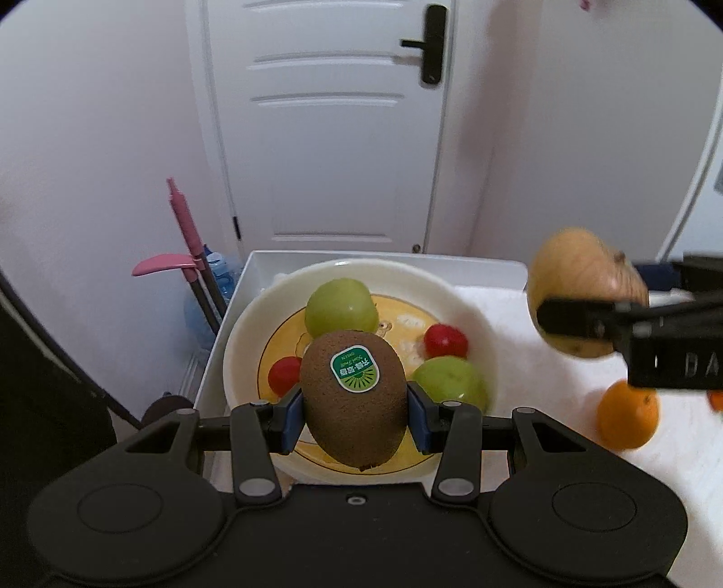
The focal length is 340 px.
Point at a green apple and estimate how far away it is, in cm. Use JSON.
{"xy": [342, 305], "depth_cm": 23.7}
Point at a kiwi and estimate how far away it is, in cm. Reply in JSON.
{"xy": [352, 372], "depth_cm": 13.0}
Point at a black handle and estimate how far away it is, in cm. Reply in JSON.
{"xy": [430, 56], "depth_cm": 78.0}
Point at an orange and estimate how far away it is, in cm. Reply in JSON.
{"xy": [628, 413], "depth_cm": 18.5}
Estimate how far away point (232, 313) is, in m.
0.25
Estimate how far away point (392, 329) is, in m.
0.28
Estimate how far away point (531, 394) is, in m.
0.25
